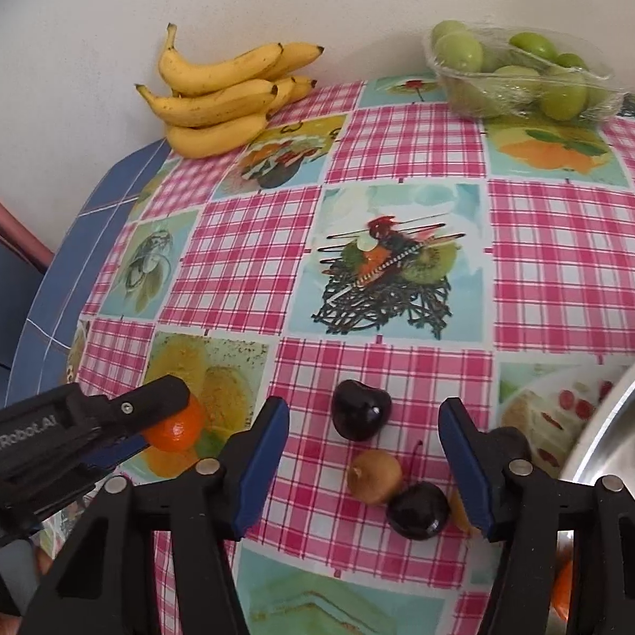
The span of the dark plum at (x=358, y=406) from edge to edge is 27 millimetres.
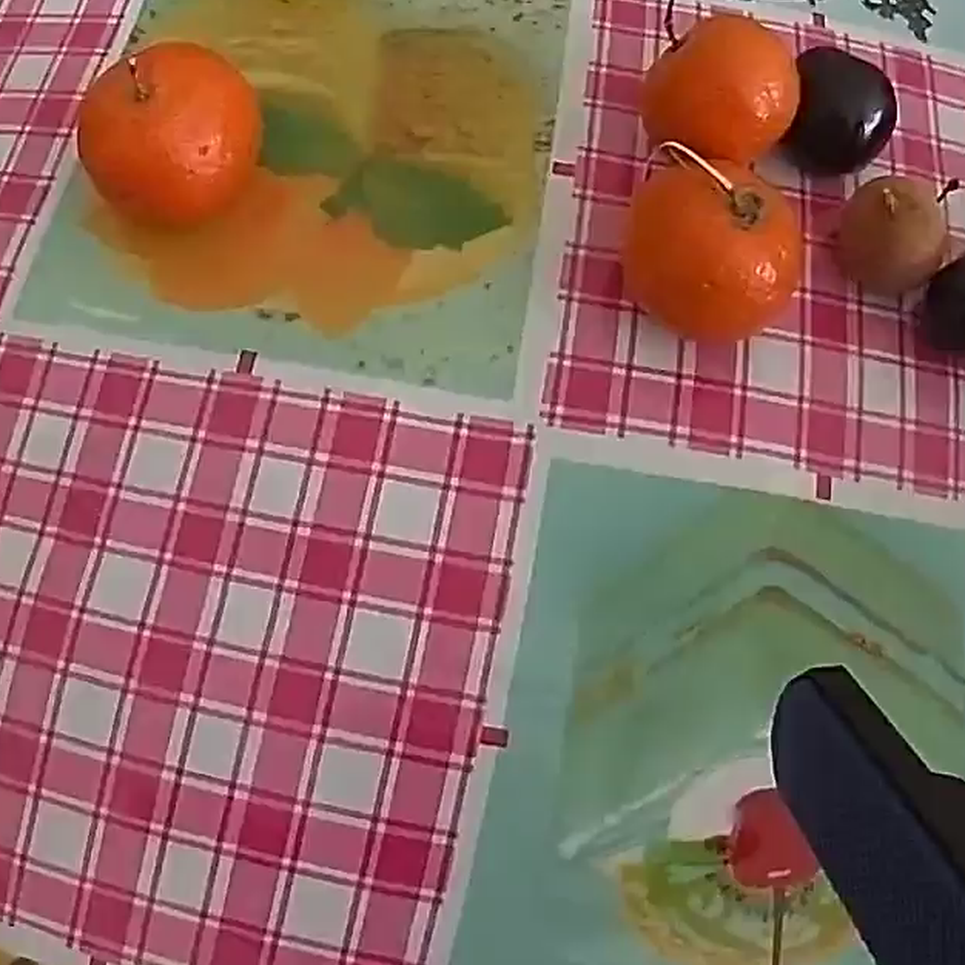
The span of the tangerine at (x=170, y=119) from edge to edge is 40 millimetres.
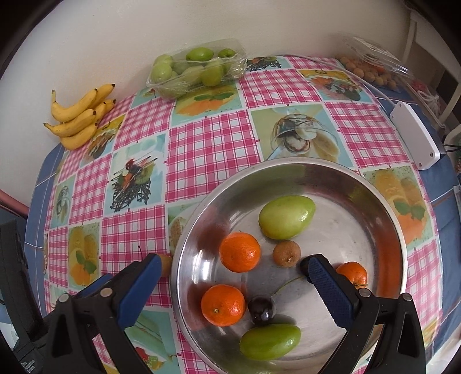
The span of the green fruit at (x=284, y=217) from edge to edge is 37 millimetres.
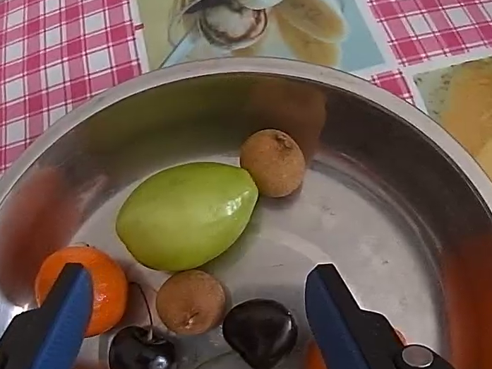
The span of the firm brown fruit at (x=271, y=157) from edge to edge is 22 millimetres.
